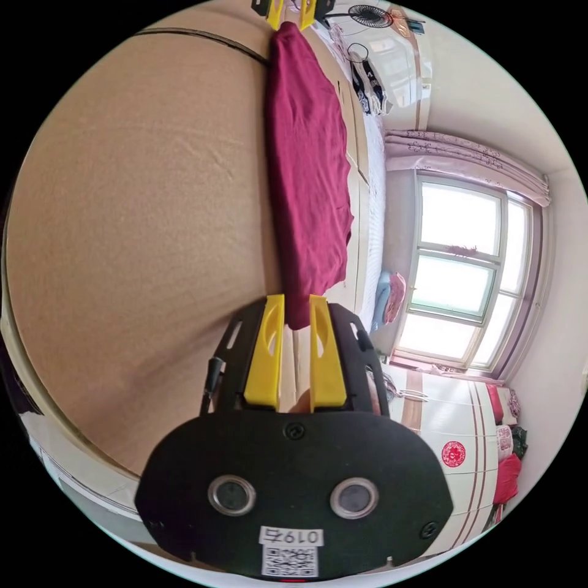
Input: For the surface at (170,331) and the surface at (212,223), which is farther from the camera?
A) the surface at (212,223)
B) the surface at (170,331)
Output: A
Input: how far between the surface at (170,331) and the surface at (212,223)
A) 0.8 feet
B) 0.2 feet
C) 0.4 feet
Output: C
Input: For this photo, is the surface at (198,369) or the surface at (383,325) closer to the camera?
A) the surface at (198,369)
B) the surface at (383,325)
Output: A
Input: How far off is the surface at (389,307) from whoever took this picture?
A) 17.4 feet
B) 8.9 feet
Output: B
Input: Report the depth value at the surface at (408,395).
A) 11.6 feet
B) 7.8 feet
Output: B
